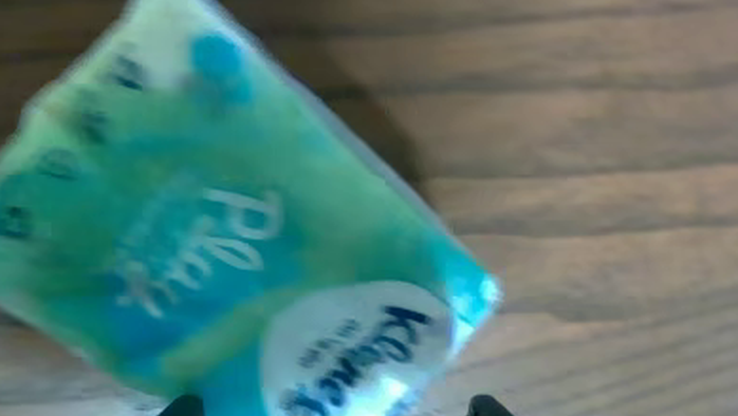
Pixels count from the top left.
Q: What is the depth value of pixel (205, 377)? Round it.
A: 9 centimetres.
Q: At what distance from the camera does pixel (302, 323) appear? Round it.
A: 9 centimetres.
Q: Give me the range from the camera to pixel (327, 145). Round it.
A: 9 centimetres.
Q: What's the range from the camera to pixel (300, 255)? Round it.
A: 9 centimetres.
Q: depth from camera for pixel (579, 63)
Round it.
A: 13 centimetres.
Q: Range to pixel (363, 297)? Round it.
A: 9 centimetres.
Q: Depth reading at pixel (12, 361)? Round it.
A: 11 centimetres.
